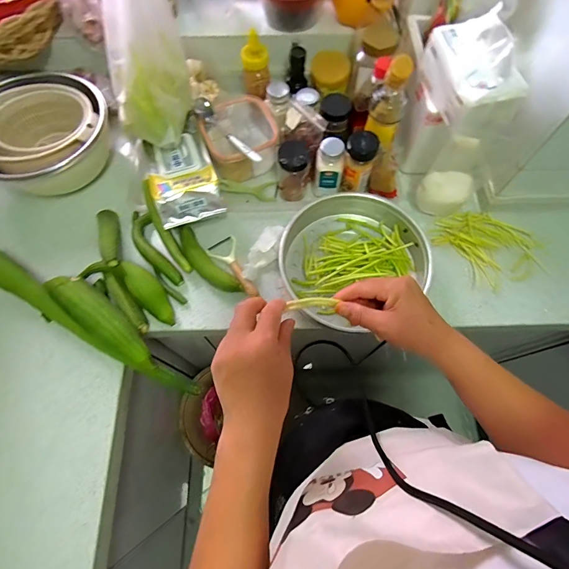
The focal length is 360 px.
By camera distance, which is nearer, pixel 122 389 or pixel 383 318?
pixel 383 318

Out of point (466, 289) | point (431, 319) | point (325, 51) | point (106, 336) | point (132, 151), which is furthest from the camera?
point (132, 151)

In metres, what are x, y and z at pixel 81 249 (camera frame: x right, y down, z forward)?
(-0.396, -0.068, 0.697)

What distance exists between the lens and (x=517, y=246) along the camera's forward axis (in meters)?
0.677

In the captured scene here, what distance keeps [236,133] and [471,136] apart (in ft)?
1.395

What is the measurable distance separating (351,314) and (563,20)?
1.875ft

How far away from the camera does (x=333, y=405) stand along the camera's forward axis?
0.469 metres

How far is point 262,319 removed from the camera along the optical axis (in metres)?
0.329

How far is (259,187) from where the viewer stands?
2.356ft

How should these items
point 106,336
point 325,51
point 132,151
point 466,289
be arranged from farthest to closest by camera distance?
1. point 132,151
2. point 325,51
3. point 466,289
4. point 106,336

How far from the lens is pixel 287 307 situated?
38.0cm

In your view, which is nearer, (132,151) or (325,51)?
(325,51)

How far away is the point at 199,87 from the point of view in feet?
2.451

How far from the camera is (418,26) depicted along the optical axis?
2.241 feet

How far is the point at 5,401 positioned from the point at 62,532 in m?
0.228

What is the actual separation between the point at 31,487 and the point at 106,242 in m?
0.394

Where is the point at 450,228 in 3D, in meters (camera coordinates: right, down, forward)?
(0.315, -0.107, 0.680)

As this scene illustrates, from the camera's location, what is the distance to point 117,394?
1.925 feet

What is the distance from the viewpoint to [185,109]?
0.638 metres

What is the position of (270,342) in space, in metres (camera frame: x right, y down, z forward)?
(-0.012, 0.051, 0.315)

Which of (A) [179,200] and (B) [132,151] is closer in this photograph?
(A) [179,200]

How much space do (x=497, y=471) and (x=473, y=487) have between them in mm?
23

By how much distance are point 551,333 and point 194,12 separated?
0.983 meters
